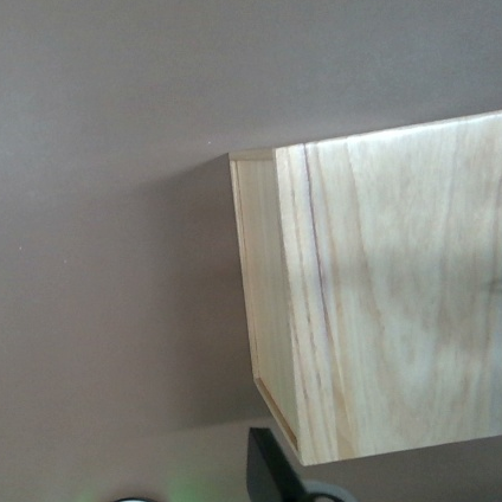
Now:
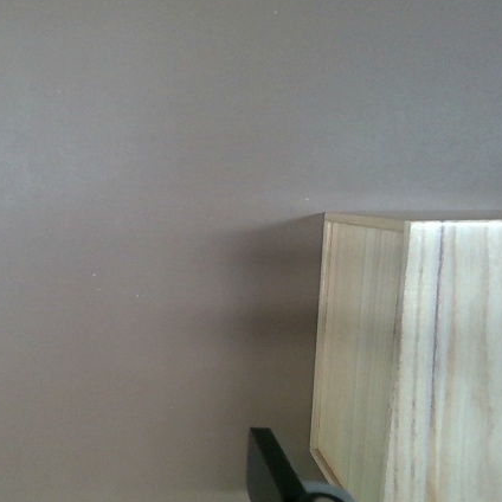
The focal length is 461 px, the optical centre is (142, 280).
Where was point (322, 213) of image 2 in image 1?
[226, 154]
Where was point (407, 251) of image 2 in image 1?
[277, 177]
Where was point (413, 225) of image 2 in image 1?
[278, 151]
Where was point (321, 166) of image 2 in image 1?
[218, 108]
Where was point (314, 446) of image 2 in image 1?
[256, 376]
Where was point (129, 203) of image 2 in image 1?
[41, 173]
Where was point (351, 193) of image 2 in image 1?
[251, 130]
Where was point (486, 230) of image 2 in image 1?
[345, 146]
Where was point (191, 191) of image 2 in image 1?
[97, 152]
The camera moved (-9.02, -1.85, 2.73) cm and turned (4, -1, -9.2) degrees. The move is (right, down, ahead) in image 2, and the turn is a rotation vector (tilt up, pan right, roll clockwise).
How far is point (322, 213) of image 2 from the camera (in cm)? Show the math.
Same point in image 1: (226, 154)
Lens distortion: small
Corrected for the turn = (226, 154) rotated by (-4, 1, 9.2) degrees = (249, 203)
Disparity in x = 249 − 322 = -73 px
Pixels from centre = 249 − 142 = 107 px
Depth = (focal length × move right − pixels from centre × move ahead) / disparity = (461 × (-9.02) − 107 × 2.73) / (-73) = (-4158.22 − 292.11) / (-73) = -4450.33 / (-73) = 61.0 cm
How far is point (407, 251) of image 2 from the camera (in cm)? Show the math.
Same point in image 1: (277, 177)
Lens distortion: small
Corrected for the turn = (277, 177) rotated by (-4, 1, 9.2) degrees = (296, 233)
Disparity in x = 296 − 407 = -111 px
Pixels from centre = 296 − 142 = 154 px
Depth = (focal length × move right − pixels from centre × move ahead) / disparity = (461 × (-9.02) − 154 × 2.73) / (-111) = (-4158.22 − 420.42) / (-111) = -4578.64 / (-111) = 41.2 cm
